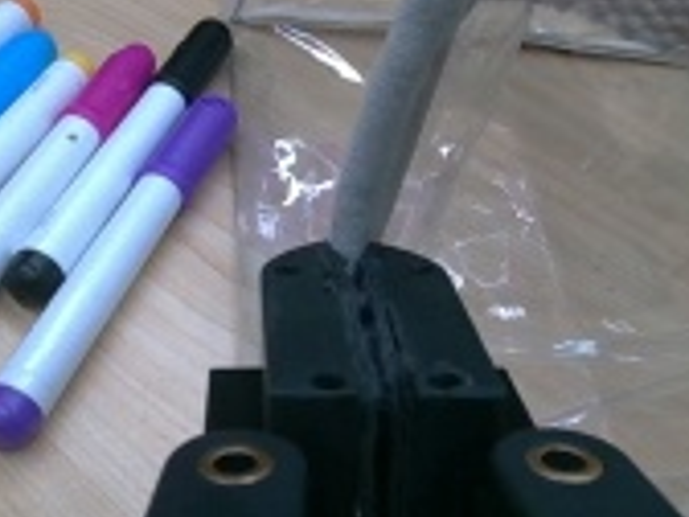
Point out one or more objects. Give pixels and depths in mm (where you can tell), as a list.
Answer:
- clear pouch (674, 235)
- purple marker (104, 272): 228 mm

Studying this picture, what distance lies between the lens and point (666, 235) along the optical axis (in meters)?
0.307

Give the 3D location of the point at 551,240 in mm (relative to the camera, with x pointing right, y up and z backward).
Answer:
(66, 6, -292)

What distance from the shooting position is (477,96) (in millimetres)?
333

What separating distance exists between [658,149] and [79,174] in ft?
0.690

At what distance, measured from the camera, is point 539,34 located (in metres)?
0.372

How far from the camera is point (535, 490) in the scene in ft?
0.230

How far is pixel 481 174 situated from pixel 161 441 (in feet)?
0.485

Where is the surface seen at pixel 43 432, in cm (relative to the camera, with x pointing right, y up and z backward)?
(-7.2, -4.2, -20.8)

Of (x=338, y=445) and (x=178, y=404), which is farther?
(x=178, y=404)

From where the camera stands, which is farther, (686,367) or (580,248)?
(580,248)

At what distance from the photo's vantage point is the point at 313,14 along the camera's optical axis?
1.149 ft

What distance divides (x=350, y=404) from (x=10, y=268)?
0.559ft

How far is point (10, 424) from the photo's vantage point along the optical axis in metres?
0.196

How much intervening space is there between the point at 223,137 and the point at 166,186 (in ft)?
0.111

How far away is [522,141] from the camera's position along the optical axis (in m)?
0.324

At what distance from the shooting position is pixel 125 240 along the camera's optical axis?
238 mm

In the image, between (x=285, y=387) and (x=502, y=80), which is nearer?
(x=285, y=387)
